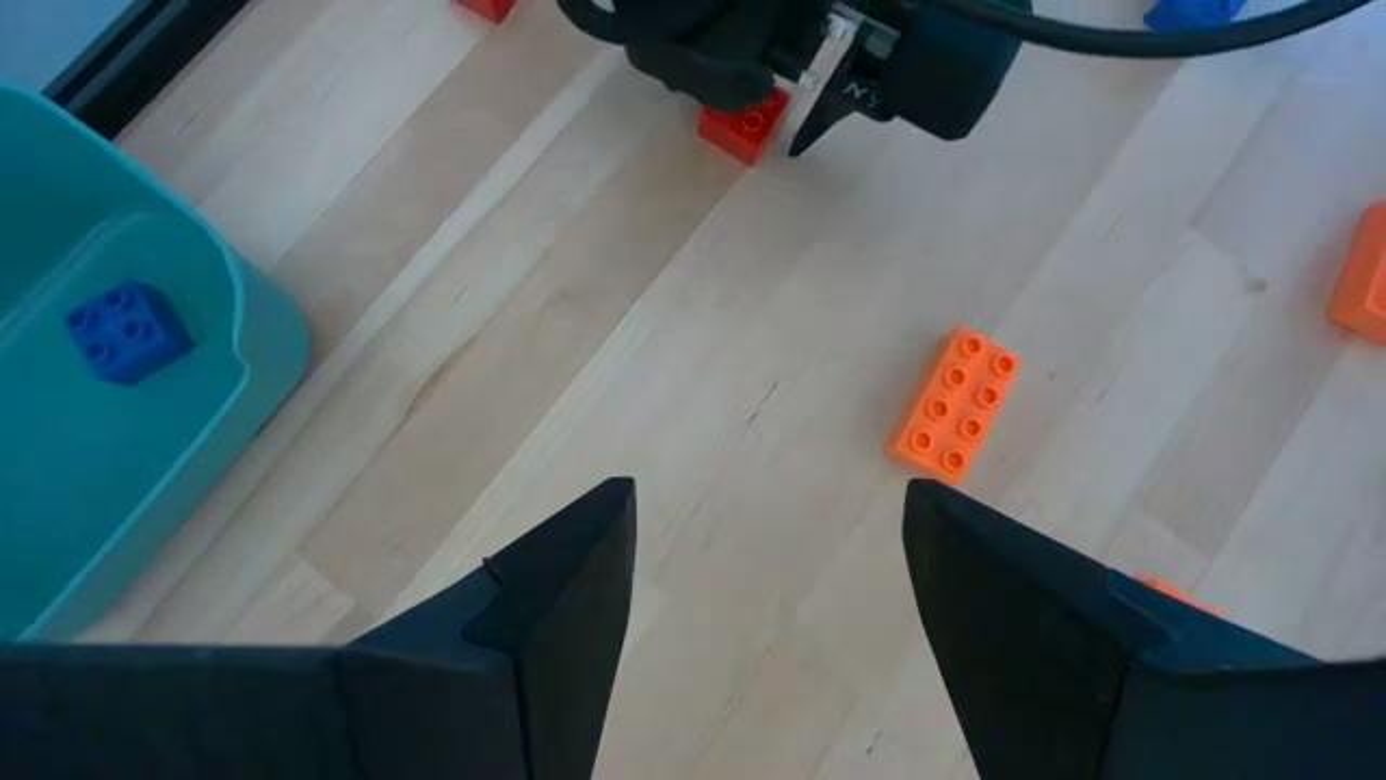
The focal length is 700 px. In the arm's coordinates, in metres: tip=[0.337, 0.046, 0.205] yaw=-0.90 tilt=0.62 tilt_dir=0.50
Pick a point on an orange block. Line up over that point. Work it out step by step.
Orange block: at (945, 425)
Spot straight below the gripper: (670, 562)
Error right in the picture ≈ 0.117 m
Error up in the picture ≈ 0.057 m
Picture right, in the arm's axes = (cos(yaw), sin(yaw)) = (cos(-0.90), sin(-0.90)) = (0.622, -0.783)
Picture up, in the arm's axes = (-sin(yaw), cos(yaw)) = (0.783, 0.622)
Move = error right × picture right + error up × picture up = 0.117 × (0.622, -0.783) + 0.057 × (0.783, 0.622) = (0.117, -0.056) m
New position = tip + move = (0.337, 0.046) + (0.117, -0.056) = (0.454, -0.010) m
Length of the move = √(0.117² + (-0.056)²) = 0.130 m
Already lined up (within 0.02 m)? 0.130 ≥ 0.02, so no
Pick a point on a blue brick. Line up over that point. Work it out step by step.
Blue brick: at (126, 332)
Spot straight below the gripper: (670, 562)
Error right in the picture ≈ -0.228 m
Error up in the picture ≈ 0.091 m
Picture right, in the arm's axes = (cos(yaw), sin(yaw)) = (cos(-0.90), sin(-0.90)) = (0.622, -0.783)
Picture up, in the arm's axes = (-sin(yaw), cos(yaw)) = (0.783, 0.622)
Move = error right × picture right + error up × picture up = -0.228 × (0.622, -0.783) + 0.091 × (0.783, 0.622) = (-0.071, 0.235) m
New position = tip + move = (0.337, 0.046) + (-0.071, 0.235) = (0.266, 0.281) m
Length of the move = √((-0.071)² + 0.235²) = 0.245 m
Already lined up (within 0.02 m)? 0.245 ≥ 0.02, so no
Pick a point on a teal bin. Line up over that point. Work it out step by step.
Teal bin: at (118, 451)
Spot straight below the gripper: (670, 562)
Error right in the picture ≈ -0.242 m
Error up in the picture ≈ 0.046 m
Picture right, in the arm's axes = (cos(yaw), sin(yaw)) = (cos(-0.90), sin(-0.90)) = (0.622, -0.783)
Picture up, in the arm's axes = (-sin(yaw), cos(yaw)) = (0.783, 0.622)
Move = error right × picture right + error up × picture up = -0.242 × (0.622, -0.783) + 0.046 × (0.783, 0.622) = (-0.115, 0.218) m
New position = tip + move = (0.337, 0.046) + (-0.115, 0.218) = (0.222, 0.264) m
Length of the move = √((-0.115)² + 0.218²) = 0.246 m
Already lined up (within 0.02 m)? 0.246 ≥ 0.02, so no
